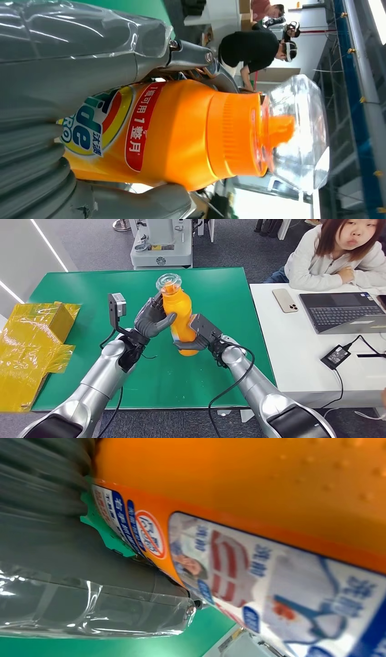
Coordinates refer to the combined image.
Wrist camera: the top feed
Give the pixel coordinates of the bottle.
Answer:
[177, 132]

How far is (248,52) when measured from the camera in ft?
5.990

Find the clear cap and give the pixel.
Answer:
(297, 132)

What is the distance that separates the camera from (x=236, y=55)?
1868 mm
